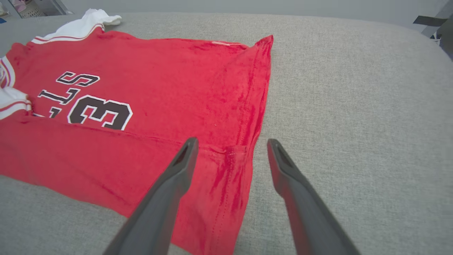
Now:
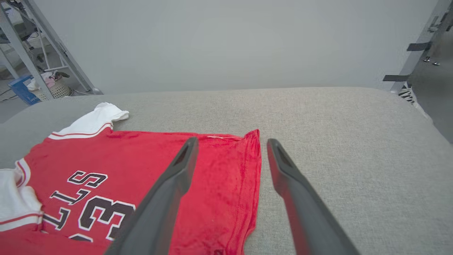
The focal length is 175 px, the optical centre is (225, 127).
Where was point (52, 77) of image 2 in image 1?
[22, 0]
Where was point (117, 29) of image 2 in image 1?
out of view
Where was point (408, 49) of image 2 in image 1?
out of view
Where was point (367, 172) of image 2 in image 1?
[381, 125]
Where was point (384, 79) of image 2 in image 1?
[415, 21]
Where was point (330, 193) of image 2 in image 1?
[331, 145]
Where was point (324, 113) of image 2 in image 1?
[341, 49]
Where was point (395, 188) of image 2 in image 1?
[410, 147]
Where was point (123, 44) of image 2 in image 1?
out of view
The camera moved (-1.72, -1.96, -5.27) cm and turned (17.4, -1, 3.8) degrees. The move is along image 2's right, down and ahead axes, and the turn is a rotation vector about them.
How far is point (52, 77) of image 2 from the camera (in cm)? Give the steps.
In image 1: (22, 0)
Lens distortion: too large to triangulate
Depth: about 129.4 cm
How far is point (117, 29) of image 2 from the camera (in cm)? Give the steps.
In image 1: out of view, so can't triangulate
Depth: about 57.5 cm
